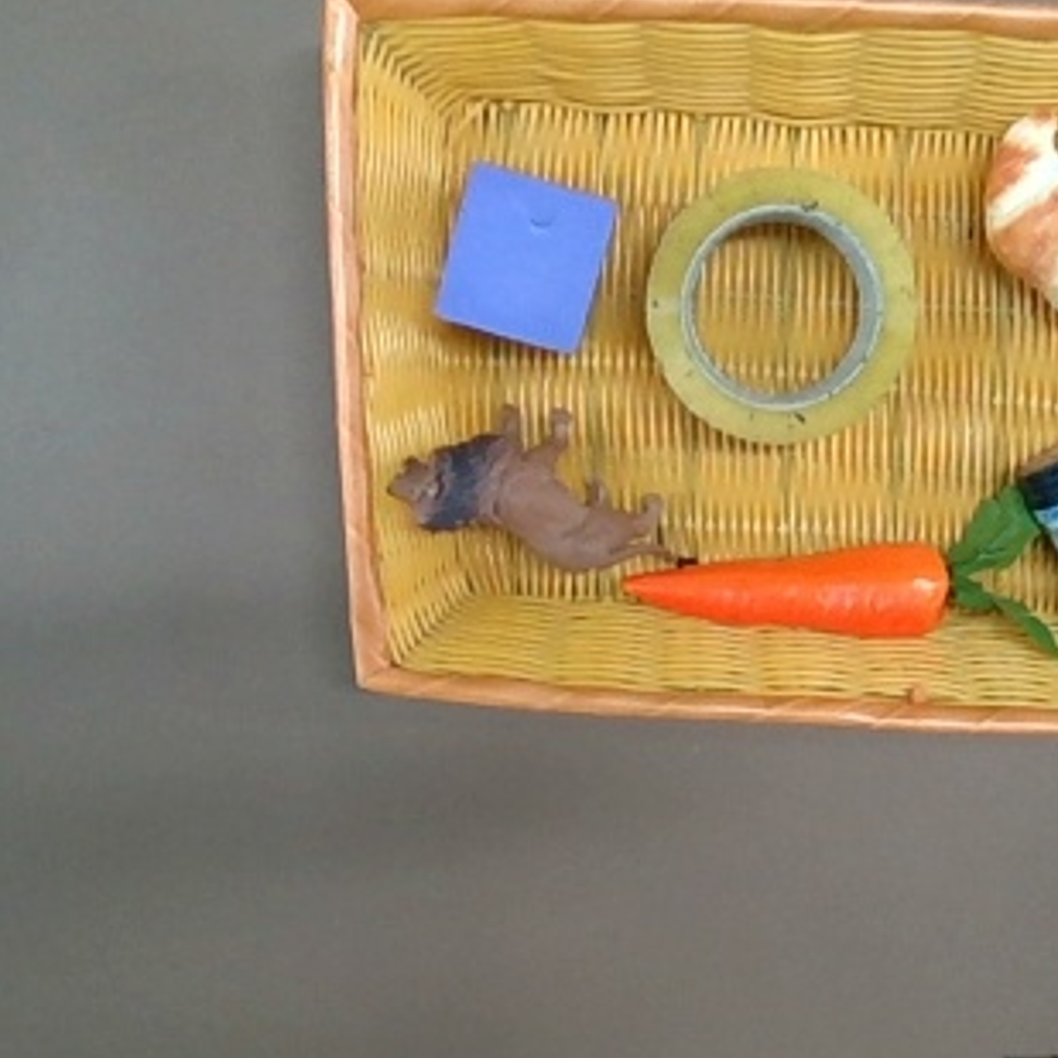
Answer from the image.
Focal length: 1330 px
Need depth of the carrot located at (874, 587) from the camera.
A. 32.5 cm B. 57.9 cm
B.
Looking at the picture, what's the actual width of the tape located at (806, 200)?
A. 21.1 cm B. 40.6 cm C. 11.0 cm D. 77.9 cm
C.
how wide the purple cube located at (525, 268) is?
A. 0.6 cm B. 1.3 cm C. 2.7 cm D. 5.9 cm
D.
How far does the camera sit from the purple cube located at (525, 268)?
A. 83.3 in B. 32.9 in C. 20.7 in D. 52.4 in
C.
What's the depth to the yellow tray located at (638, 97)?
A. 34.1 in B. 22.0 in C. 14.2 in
B.
